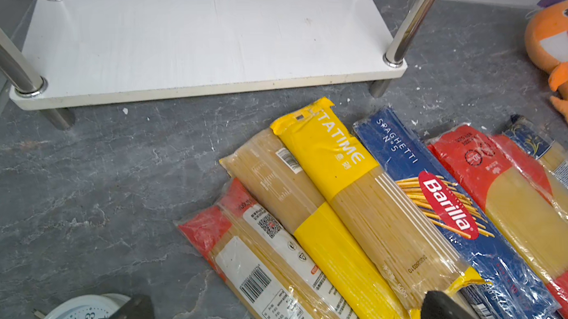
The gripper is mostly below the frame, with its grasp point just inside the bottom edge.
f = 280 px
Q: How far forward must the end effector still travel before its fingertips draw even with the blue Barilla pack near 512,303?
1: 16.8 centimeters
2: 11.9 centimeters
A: 2
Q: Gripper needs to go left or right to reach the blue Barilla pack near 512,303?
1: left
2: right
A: 2
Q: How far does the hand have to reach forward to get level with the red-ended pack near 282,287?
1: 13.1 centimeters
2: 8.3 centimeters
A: 1
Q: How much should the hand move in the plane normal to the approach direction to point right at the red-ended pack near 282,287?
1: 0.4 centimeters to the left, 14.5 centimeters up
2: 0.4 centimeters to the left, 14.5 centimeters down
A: 2
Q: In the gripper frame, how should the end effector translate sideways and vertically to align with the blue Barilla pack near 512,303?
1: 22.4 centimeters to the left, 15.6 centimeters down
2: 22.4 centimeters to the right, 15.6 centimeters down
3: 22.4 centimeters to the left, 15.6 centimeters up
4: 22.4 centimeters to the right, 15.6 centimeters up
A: 2
